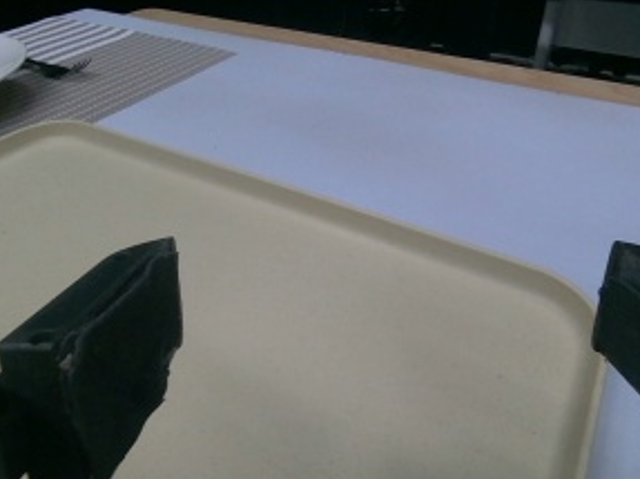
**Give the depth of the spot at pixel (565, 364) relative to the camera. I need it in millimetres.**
about 186 millimetres

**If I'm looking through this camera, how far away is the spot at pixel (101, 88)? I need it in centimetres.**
about 42.9 centimetres

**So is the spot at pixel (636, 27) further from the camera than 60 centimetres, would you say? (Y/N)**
Y

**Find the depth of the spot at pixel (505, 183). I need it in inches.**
about 11.2 inches

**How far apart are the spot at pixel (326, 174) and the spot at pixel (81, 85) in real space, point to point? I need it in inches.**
about 10.7 inches

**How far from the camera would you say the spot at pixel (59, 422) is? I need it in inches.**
about 2.4 inches

